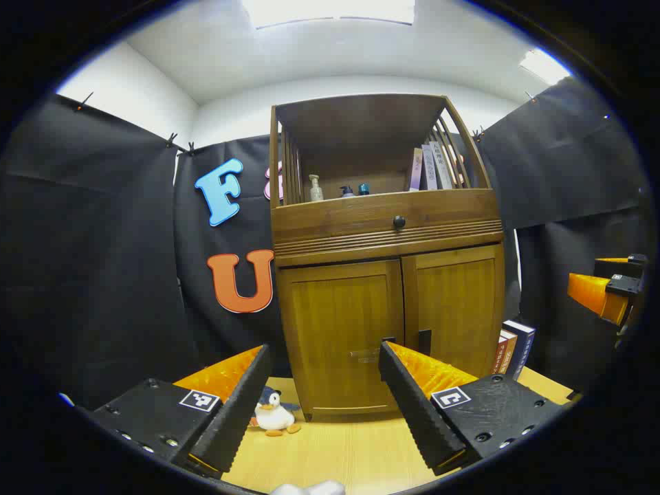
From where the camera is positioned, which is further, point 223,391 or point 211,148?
point 211,148

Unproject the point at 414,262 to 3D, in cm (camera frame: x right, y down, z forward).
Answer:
(17.2, 3.4, 42.5)

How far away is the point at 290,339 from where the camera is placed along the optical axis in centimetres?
45.5

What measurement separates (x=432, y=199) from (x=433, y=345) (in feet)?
1.24

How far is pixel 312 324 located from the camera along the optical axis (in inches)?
17.76

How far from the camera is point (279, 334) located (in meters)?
0.84

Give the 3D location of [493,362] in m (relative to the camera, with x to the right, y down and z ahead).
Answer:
(0.426, 0.336, 0.375)

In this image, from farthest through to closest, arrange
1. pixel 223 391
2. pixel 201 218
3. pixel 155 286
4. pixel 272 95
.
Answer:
pixel 272 95
pixel 201 218
pixel 155 286
pixel 223 391

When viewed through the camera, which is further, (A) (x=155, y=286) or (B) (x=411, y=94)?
(A) (x=155, y=286)

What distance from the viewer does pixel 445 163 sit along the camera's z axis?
592mm

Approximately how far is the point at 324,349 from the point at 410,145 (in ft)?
2.78

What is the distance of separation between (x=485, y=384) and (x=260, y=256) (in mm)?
872

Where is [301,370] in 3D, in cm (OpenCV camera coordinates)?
(-6.9, 33.8, 45.1)

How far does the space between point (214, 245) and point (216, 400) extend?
918 mm

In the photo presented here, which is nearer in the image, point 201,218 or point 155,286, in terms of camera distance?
point 155,286

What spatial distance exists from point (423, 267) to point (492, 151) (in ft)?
3.58

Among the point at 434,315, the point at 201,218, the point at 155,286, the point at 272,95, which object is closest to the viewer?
the point at 434,315

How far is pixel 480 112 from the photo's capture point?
101.2 centimetres

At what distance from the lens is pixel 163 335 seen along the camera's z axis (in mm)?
621

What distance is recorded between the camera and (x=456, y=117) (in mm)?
433

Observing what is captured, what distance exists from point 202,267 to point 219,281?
10.9 centimetres

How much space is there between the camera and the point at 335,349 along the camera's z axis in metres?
0.44

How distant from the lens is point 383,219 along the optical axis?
1.394 ft
